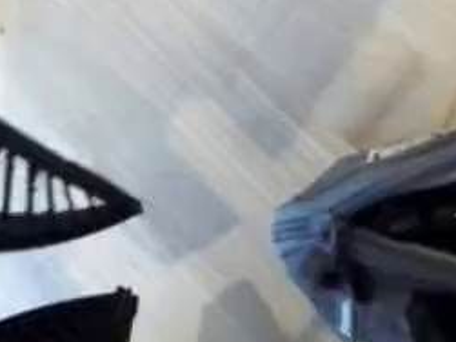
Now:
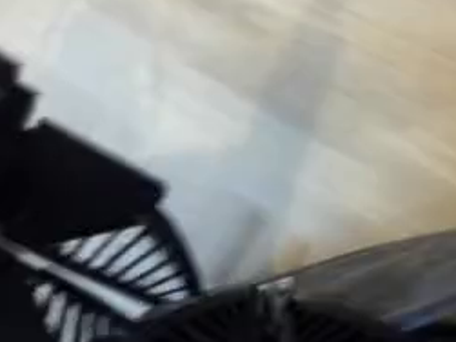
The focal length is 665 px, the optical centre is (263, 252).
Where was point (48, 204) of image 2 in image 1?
moved
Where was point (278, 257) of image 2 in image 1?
[440, 120]
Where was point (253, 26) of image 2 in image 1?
out of view
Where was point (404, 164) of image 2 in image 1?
out of view
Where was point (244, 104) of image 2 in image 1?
out of view
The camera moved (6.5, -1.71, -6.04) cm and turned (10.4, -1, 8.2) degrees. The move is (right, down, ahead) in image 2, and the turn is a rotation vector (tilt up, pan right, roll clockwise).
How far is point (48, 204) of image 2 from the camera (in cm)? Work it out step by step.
Same point in image 1: it moved, so can't triangulate
Depth by eye ~ 23.0 cm
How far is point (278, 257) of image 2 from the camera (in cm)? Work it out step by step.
Same point in image 1: (440, 120)
Lens distortion: small
With the camera's turn undone = (440, 120) rotated by (-10.4, 1, -8.2) degrees = (437, 218)
Shift in x = 437 - 278 = 159 px
Pixels from centre = 437 - 263 = 174 px
Depth = (focal length * move right - pixels from centre * move ahead) / shift = (665 * 6.5 - 174 * (-6.04)) / 159 = (4322.5 - (-1050.96)) / 159 = 5373.46 / 159 = 33.8 cm
